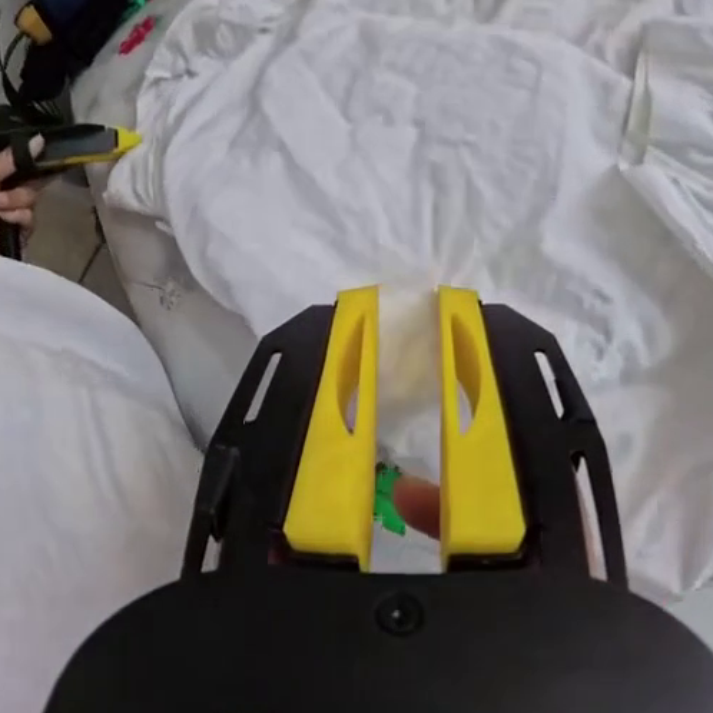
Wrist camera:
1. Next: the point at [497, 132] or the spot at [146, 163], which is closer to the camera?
The point at [497, 132]
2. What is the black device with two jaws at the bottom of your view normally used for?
Gripping and picking up objects
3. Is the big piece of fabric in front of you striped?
No, it is plain white.
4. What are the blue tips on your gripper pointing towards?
The tips are yellow, pointing towards white fabric.
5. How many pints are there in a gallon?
Eight pints
